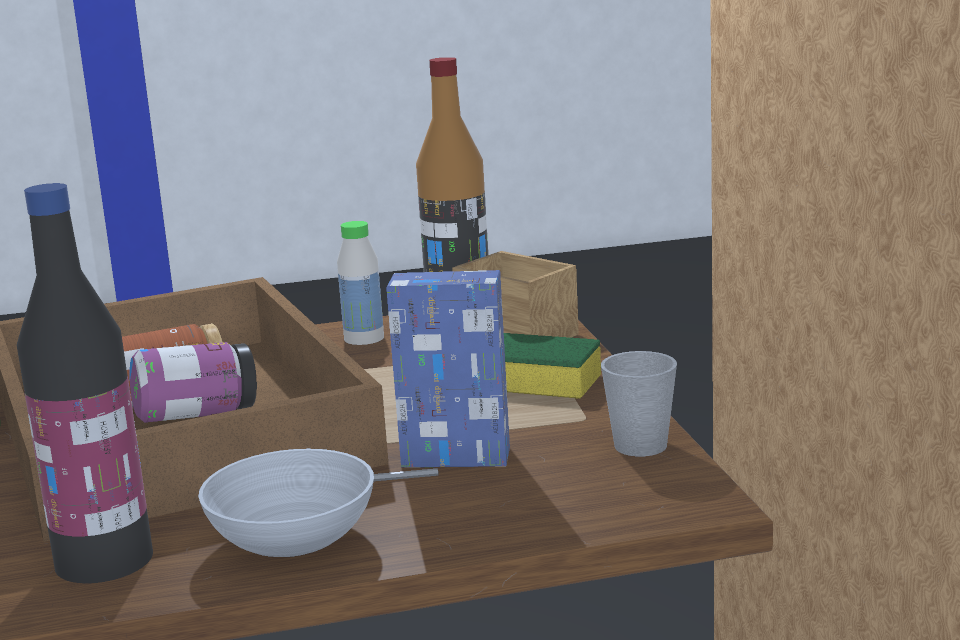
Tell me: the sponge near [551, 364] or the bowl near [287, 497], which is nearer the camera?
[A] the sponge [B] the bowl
B

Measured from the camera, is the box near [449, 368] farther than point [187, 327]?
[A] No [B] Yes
A

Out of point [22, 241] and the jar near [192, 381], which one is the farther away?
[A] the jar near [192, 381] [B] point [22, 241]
B

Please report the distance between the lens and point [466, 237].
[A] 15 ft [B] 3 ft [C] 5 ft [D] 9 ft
C

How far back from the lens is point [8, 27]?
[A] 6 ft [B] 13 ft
B

